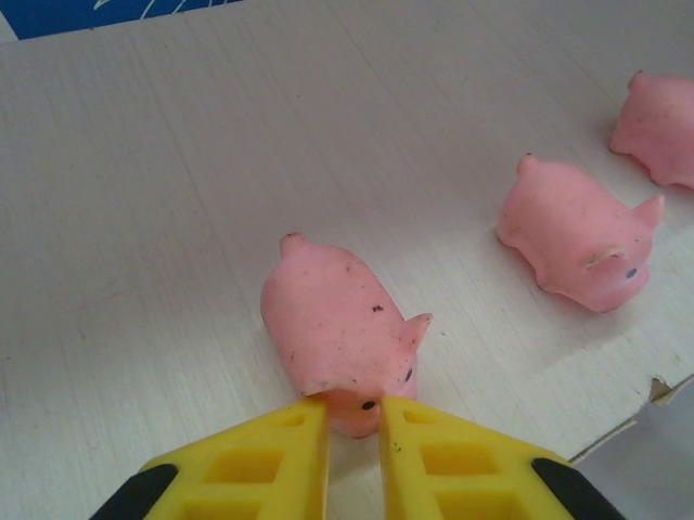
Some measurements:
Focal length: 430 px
Q1. What's the distance to the spot at pixel (x=342, y=116) from the camera position in centimeters?
A1. 15.2

Q2. What's the distance to the spot at pixel (x=511, y=38) from the camera position in centimeters?
A2. 18.5

Q3. What's the distance to the spot at pixel (x=575, y=182) from the camera position in centimeters?
A3. 11.9

Q4. What's the distance to the spot at pixel (x=449, y=260) from the camera position in centimeters?
A4. 13.2

Q5. What's the distance to the spot at pixel (x=637, y=108) from the camera position in centimeters?
A5. 14.8

Q6. What's the distance to the spot at pixel (x=101, y=492) from the camera position in centimeters?
A6. 9.4

